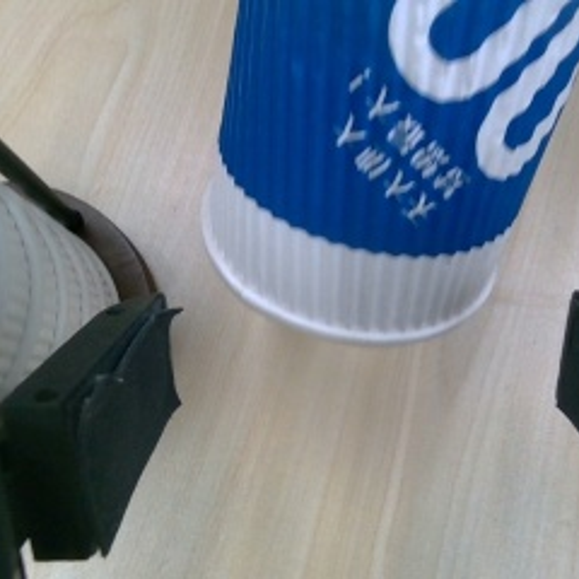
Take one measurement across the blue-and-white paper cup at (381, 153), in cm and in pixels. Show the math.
True size ~ 5.9 cm
Edges: (223, 126), (532, 180)
Size in pixels = sqrt((532 - 223)**2 + (180 - 126)**2) = 314 px
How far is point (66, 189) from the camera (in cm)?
19.7
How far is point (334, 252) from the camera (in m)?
0.10
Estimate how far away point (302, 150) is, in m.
0.09
